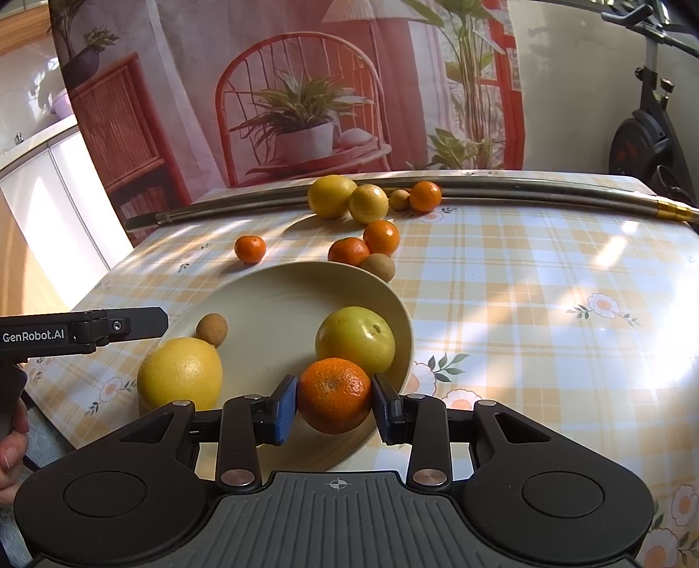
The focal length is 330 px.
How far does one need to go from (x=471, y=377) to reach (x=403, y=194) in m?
0.25

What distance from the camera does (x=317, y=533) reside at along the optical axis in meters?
0.04

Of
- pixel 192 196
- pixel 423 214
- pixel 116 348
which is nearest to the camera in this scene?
pixel 116 348

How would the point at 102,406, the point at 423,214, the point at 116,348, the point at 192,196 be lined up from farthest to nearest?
the point at 192,196 > the point at 423,214 > the point at 116,348 > the point at 102,406

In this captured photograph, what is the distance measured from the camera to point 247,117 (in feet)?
2.08

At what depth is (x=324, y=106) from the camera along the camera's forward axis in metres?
0.66

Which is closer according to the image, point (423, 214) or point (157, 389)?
point (157, 389)

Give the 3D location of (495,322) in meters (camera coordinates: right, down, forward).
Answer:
(0.113, 0.012, 0.212)

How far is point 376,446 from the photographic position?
0.540ft

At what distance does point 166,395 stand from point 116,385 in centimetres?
12.8

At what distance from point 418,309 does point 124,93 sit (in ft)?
2.48

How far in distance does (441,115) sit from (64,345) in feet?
3.01

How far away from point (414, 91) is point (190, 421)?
2.863ft

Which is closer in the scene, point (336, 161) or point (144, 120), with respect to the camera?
point (144, 120)

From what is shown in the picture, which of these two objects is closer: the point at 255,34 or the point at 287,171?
the point at 255,34

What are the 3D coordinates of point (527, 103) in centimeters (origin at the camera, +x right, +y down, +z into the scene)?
(77.2, -81.2, 95.5)

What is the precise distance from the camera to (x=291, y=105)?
2.101ft

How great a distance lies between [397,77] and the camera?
25.76 inches

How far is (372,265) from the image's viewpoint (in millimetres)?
262

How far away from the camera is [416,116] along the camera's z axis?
0.73m

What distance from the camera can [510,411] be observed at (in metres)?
0.08

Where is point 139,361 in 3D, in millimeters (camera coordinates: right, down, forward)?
(-184, 53, 265)

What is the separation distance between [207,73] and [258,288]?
0.60 m
